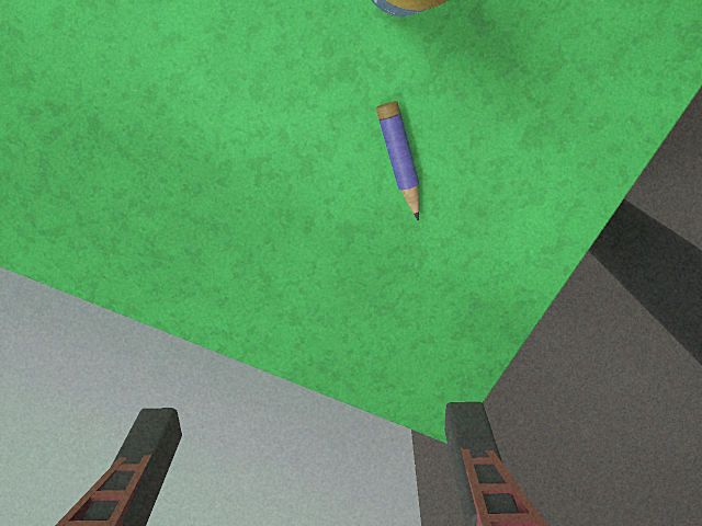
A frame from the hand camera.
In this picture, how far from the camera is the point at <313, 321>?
Depth: 18.2 in.

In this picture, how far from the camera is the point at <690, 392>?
Depth: 61.0 in.

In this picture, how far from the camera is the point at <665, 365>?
Depth: 59.7 in.

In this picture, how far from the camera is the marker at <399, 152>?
Depth: 15.2 in.

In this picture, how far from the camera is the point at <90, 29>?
Depth: 14.8 in.

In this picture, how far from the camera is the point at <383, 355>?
Depth: 18.6 in.

